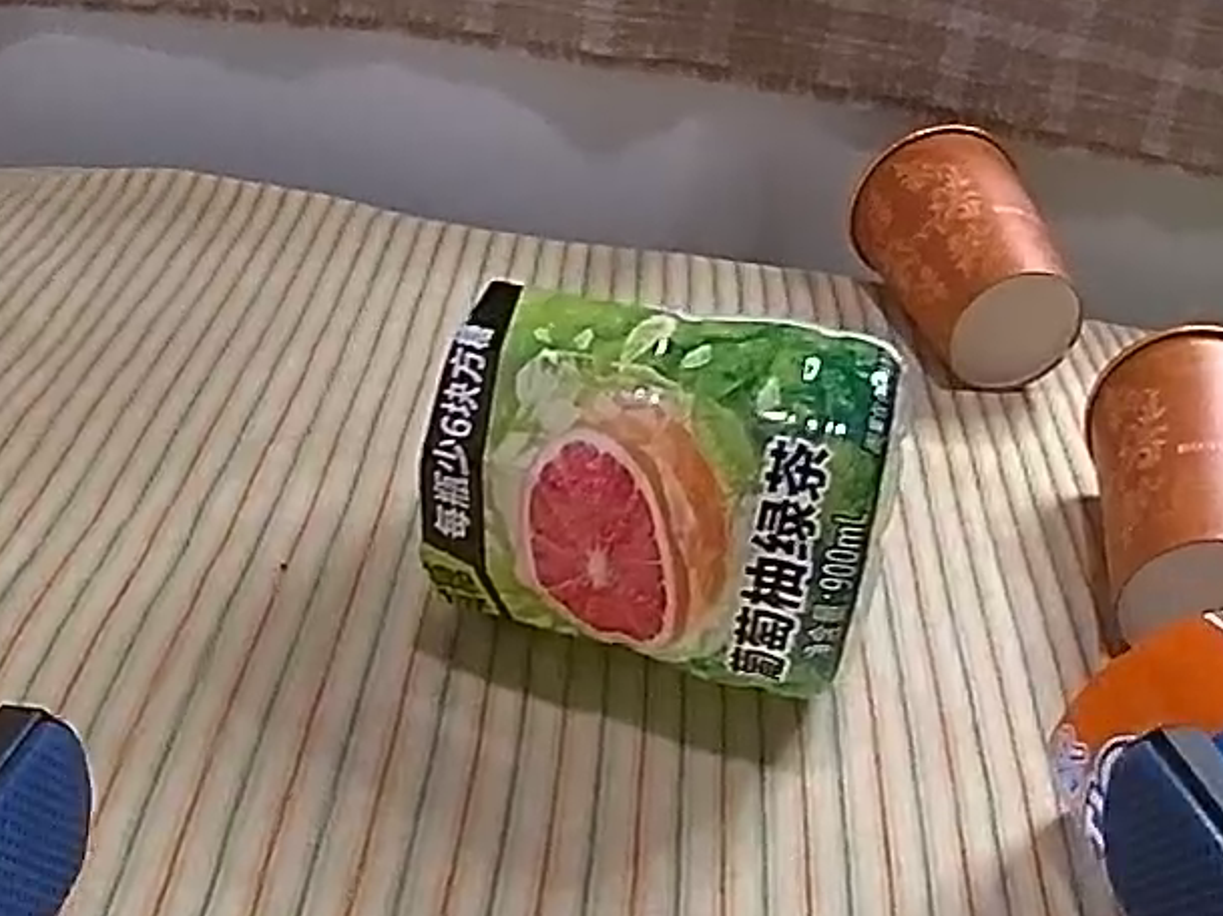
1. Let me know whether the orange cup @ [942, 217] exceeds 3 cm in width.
yes
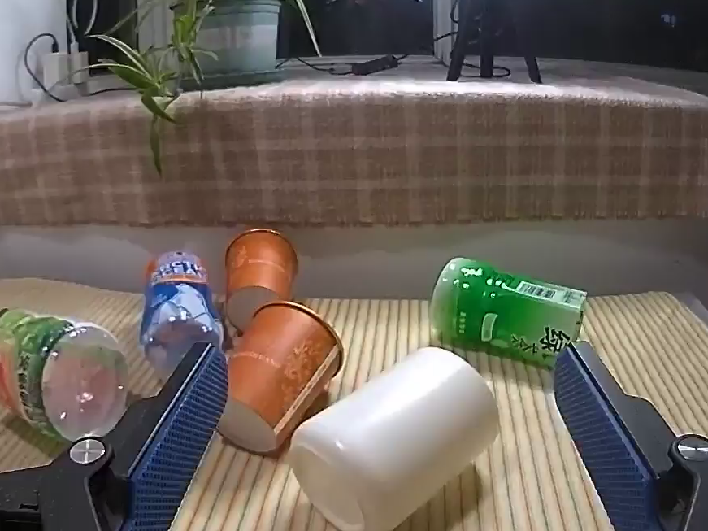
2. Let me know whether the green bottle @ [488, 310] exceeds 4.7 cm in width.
yes
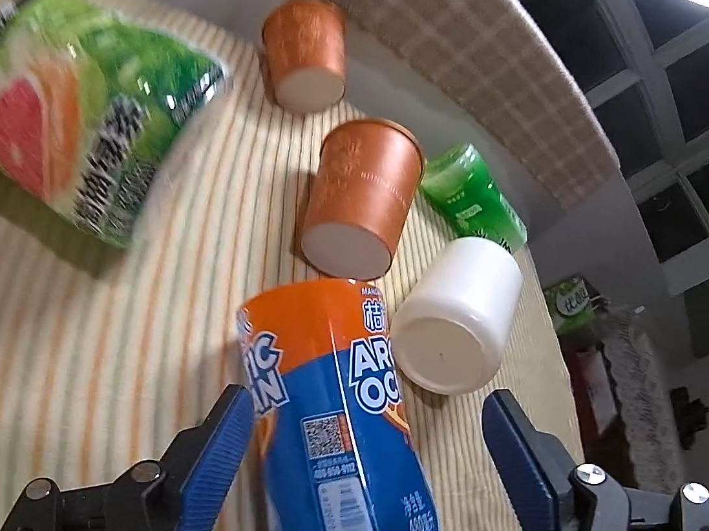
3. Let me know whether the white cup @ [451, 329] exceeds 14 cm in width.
no
